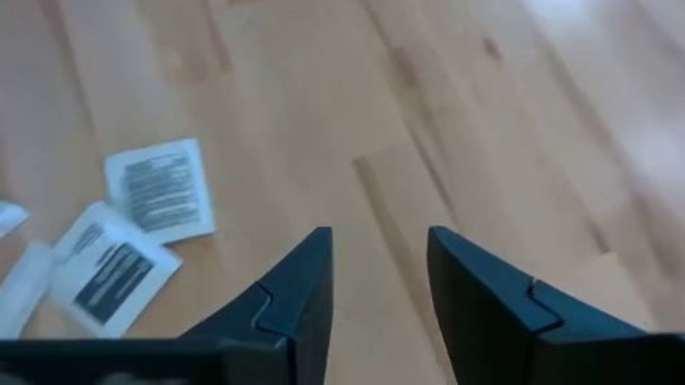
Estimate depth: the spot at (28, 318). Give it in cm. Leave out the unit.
21.1

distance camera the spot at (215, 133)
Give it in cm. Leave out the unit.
25.2

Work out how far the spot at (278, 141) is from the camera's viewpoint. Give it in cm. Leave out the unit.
25.5

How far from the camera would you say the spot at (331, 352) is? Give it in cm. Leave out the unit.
22.5

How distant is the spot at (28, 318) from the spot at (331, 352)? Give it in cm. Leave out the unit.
14.9

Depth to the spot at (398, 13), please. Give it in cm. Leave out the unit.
29.4

